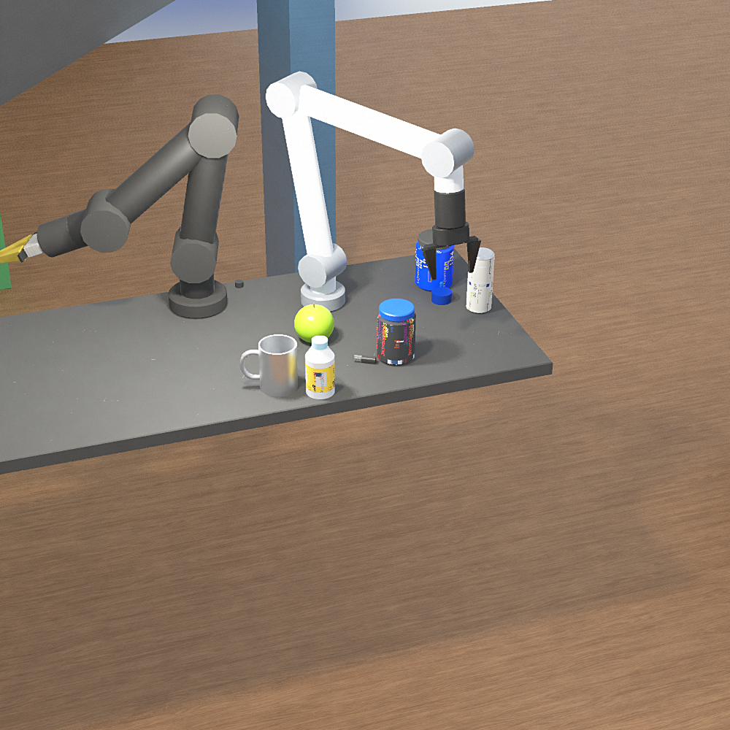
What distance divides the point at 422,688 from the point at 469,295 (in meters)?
0.923

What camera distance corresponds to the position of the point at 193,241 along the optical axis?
106.52 inches

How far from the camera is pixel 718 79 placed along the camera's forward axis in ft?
21.174

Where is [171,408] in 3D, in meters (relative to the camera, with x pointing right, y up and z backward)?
(-0.364, -0.082, -2.501)

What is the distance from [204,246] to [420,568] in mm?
1127

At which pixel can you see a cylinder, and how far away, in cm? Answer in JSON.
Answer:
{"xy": [441, 296], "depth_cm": 283.1}

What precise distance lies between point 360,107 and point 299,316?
0.430 meters

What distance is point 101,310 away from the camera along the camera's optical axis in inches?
110.72

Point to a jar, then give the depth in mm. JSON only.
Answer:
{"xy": [396, 331], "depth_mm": 2587}

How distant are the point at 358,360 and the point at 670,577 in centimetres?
120.6

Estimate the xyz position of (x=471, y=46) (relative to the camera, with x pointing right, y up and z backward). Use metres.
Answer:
(0.550, 1.639, -6.850)

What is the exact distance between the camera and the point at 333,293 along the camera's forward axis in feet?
9.216

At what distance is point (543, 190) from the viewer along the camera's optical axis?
535.0 centimetres

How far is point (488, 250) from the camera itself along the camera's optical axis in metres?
2.766

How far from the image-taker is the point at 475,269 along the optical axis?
275.5 centimetres

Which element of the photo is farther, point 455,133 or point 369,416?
point 369,416

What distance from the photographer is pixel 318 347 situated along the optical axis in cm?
248.5

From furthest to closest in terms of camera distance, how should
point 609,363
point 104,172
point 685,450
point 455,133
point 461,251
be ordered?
1. point 104,172
2. point 461,251
3. point 609,363
4. point 685,450
5. point 455,133
